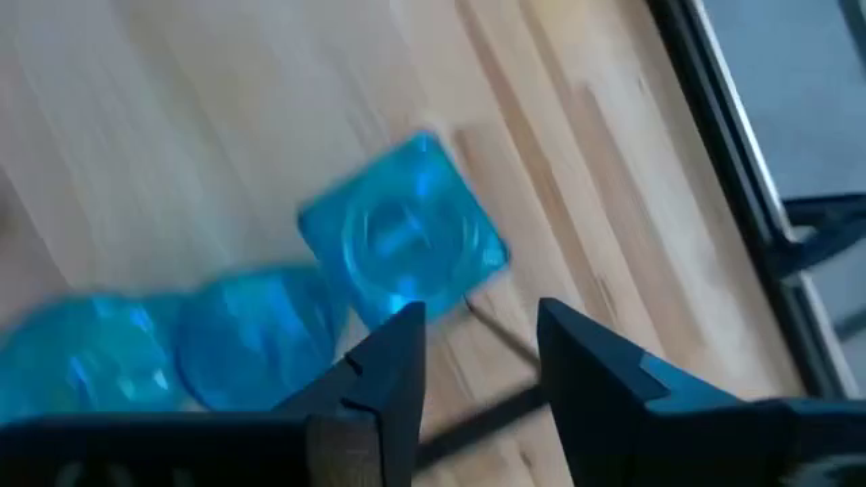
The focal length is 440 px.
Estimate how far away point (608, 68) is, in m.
0.331
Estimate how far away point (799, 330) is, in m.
0.336
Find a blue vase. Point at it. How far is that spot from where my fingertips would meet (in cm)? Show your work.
Where the fingertips would meet: pixel (483, 319), depth ≈ 10.9 cm
Blue vase: pixel (263, 319), depth ≈ 17.3 cm
Forward = object depth - fingertip depth = 17.3 - 10.9 = 6.4 cm
Right of the fingertips ≈ -8.0 cm
Down from the fingertips ≈ 1.1 cm
Total distance = √(forward² + right² + down²) = √(6.4² + (-8.0)² + 1.1²) = 10.3 cm
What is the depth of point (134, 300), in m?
0.183
